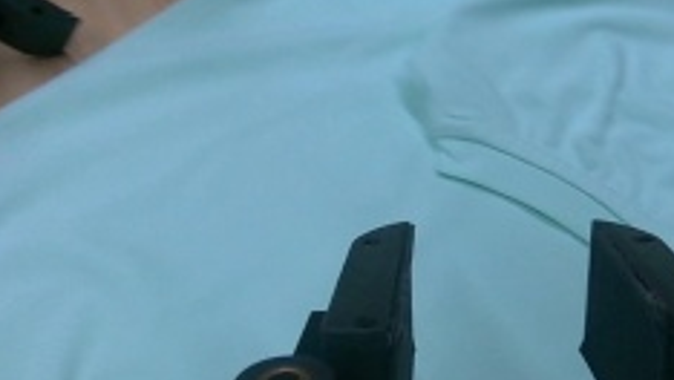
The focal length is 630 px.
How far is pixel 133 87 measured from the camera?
22.3 centimetres

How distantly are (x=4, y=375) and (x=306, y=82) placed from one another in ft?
0.39

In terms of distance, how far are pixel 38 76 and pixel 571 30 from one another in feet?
0.59

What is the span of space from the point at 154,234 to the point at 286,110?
0.06m

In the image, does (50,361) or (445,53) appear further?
(445,53)

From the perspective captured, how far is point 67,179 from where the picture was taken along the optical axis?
8.12 inches

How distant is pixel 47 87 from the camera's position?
229mm

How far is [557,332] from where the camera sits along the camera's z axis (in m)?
0.15

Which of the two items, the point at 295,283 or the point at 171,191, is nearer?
the point at 295,283

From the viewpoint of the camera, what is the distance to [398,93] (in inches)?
8.04

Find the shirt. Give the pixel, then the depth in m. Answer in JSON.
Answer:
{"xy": [194, 174], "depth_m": 0.200}

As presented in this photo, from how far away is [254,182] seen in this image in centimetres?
19.4

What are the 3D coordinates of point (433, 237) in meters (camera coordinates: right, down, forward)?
(0.027, 0.013, 0.174)

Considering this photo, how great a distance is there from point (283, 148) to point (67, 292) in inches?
2.83

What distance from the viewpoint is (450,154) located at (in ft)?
0.61

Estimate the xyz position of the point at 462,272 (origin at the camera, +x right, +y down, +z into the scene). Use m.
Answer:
(0.034, 0.022, 0.166)

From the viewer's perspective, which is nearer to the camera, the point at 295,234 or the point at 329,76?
the point at 295,234

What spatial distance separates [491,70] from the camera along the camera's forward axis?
20.2 centimetres
